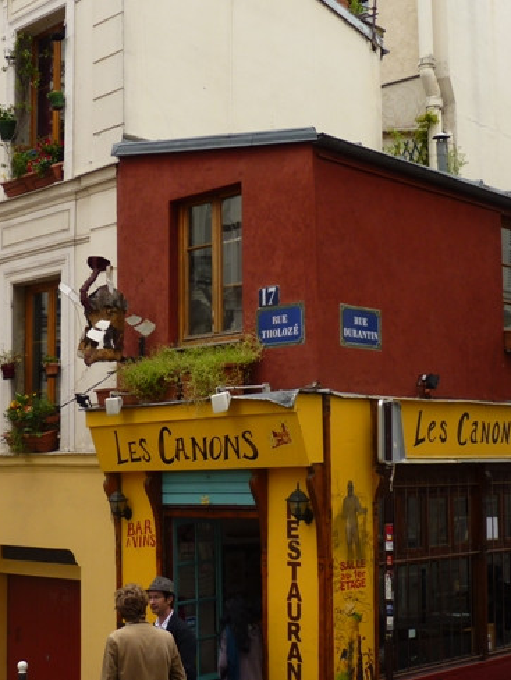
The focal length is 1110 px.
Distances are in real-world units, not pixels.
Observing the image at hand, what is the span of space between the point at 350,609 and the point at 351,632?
19cm

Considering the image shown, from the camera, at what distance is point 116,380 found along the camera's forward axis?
11493 mm

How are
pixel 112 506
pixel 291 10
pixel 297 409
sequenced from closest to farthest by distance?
1. pixel 297 409
2. pixel 112 506
3. pixel 291 10

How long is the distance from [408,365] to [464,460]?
1205 millimetres

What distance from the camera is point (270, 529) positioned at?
32.1 ft

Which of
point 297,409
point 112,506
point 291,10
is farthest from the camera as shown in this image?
point 291,10

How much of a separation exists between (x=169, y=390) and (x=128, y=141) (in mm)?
2864

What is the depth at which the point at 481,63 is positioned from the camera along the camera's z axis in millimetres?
17909

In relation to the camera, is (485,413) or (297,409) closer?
(297,409)

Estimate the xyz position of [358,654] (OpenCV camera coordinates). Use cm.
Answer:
(90, 275, 963)

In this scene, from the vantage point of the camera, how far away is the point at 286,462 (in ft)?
31.1

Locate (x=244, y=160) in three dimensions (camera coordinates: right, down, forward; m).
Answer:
(-0.10, -1.68, 10.40)

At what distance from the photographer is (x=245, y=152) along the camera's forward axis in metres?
10.4

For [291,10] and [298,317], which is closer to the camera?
[298,317]

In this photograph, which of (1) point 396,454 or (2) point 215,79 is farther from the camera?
(2) point 215,79

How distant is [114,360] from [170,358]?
2.17 ft

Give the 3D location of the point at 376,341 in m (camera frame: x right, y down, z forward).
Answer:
(1.13, 0.01, 10.28)

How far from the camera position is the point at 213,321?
35.1ft

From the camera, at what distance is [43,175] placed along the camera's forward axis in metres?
12.8

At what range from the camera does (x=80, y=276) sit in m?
12.2

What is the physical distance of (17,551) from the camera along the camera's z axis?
13.3 m

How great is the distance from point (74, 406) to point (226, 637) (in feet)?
11.6

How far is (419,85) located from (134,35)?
6.90m
